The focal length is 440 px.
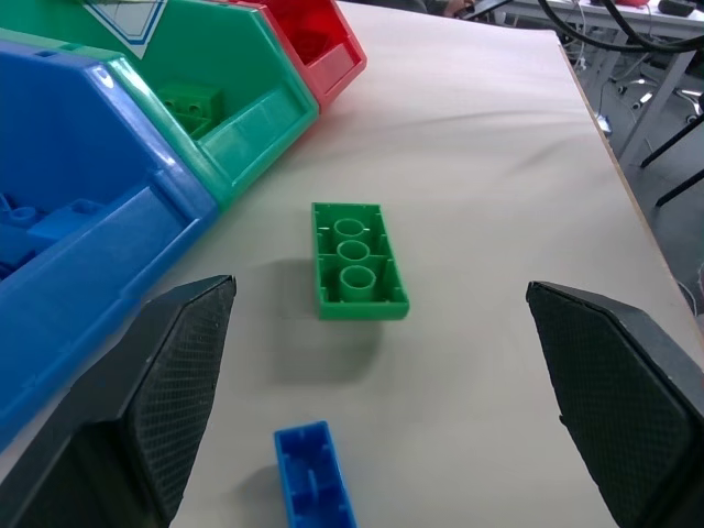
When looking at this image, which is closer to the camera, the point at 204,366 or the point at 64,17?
the point at 204,366

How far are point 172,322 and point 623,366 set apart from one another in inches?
2.90

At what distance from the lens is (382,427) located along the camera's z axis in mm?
148

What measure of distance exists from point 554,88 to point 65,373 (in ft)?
1.612

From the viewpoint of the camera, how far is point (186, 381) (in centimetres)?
7.2

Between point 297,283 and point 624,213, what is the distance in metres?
0.213

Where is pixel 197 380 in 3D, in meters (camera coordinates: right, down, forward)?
(-0.028, 0.021, 0.078)

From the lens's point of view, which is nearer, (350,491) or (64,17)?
(350,491)

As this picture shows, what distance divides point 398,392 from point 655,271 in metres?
0.166

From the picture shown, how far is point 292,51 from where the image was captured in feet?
0.831

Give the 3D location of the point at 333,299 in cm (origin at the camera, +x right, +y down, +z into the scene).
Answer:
(-0.7, 1.3, 16.4)

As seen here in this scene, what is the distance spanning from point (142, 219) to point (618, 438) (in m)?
0.141

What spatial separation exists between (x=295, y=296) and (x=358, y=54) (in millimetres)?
234

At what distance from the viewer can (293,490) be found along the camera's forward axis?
117 millimetres

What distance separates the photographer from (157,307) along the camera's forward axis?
7.7 cm

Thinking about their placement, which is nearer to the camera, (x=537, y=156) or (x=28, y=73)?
(x=28, y=73)

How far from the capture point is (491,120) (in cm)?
36.2

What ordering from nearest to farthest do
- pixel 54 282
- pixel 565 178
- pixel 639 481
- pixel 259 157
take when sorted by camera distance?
pixel 639 481
pixel 54 282
pixel 259 157
pixel 565 178

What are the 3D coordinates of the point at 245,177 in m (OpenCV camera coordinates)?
(-0.047, -0.039, 0.193)

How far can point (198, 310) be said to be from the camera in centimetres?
8.0

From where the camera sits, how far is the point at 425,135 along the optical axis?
1.067 feet

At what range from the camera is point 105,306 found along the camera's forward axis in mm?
126

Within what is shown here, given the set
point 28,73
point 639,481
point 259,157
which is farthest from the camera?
point 259,157
